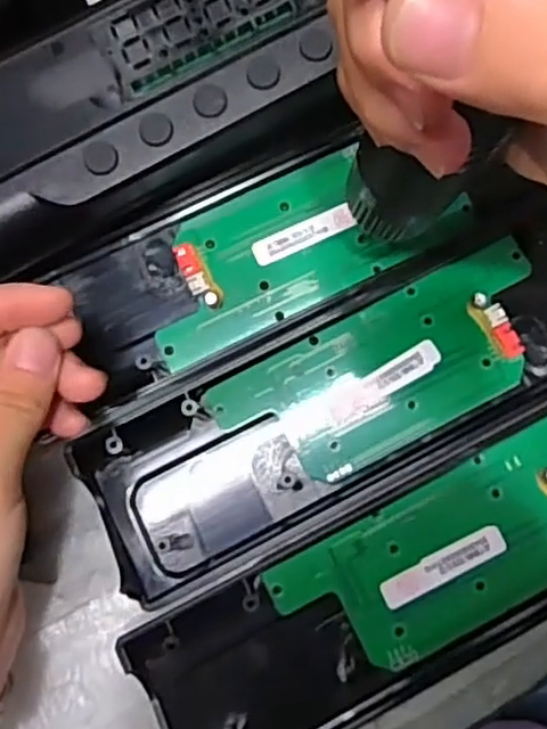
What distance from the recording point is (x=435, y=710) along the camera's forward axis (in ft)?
0.966

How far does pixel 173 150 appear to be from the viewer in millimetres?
272

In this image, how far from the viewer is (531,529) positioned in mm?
285

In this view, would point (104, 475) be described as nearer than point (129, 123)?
No

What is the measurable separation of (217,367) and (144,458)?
4.5 cm

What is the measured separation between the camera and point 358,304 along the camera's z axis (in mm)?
304

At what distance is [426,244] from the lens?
12.03 inches

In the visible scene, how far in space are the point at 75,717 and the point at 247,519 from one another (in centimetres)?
9.2

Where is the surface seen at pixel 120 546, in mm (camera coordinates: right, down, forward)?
(-57, 67, 300)

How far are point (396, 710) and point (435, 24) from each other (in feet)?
0.843

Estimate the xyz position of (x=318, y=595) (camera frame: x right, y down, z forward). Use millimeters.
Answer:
(17, 84, 288)

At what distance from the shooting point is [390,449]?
0.297m

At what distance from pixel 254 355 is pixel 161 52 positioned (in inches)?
4.65

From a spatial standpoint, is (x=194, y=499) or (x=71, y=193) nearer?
(x=71, y=193)

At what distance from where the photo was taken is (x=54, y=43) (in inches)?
10.87

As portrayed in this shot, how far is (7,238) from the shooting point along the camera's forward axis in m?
0.279

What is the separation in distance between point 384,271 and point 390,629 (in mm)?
135

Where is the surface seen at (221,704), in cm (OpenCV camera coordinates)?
(-1.8, 12.3, 29.3)

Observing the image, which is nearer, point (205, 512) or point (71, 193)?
point (71, 193)

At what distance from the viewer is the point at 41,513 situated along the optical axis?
1.022ft
